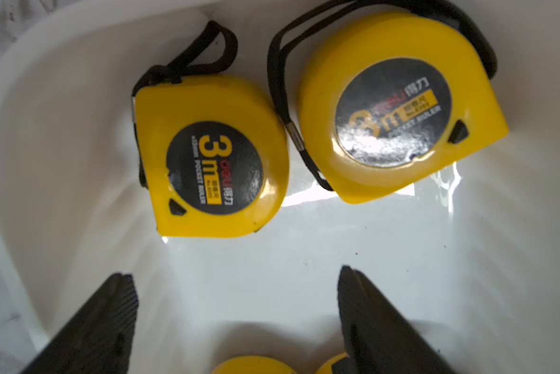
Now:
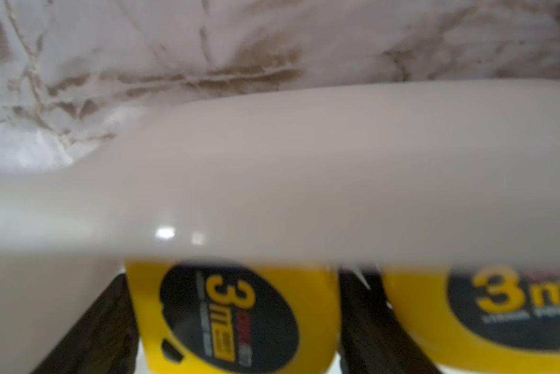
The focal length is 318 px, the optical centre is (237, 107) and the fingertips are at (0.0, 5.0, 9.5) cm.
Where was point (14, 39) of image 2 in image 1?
out of view
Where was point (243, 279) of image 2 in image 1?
[223, 134]
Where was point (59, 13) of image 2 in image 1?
out of view
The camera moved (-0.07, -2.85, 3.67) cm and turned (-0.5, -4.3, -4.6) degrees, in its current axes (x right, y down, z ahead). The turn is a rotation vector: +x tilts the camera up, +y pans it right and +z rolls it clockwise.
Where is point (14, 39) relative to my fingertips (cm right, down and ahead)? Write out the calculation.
Same point in image 1: out of view, so can't triangulate
Depth by eye ≈ 9.6 cm
Right of the camera ≈ -6.8 cm
Down from the camera ≈ -1.9 cm
From the fingertips = (right, down, depth) - fingertips = (-6.8, -1.9, 9.6) - (0.0, 5.0, 9.5) = (-6.8, -6.9, 0.1) cm
Between the fingers? no
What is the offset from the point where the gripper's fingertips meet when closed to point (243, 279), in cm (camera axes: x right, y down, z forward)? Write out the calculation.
Same point in image 1: (223, 134)
Lens distortion: small
Corrected for the turn = (223, 134) rotated by (0.5, 4.3, 4.6) degrees = (245, 131)
Shift in y = 131 - 279 = -148 px
Pixels from centre = 131 - 107 = 24 px
Depth = (focal length · move down - pixels from centre · move ahead) / shift = (318 · (-2.85) - 24 · 3.67) / (-148) = (-906.3 - 88.08) / (-148) = -994.38 / (-148) = 6.7 cm
Right of the camera ≈ 0.1 cm
Down from the camera ≈ 3.4 cm
From the fingertips = (right, down, depth) - fingertips = (0.1, 3.4, 6.7) - (0.0, 5.0, 9.5) = (0.1, -1.6, -2.8) cm
Between the fingers? no
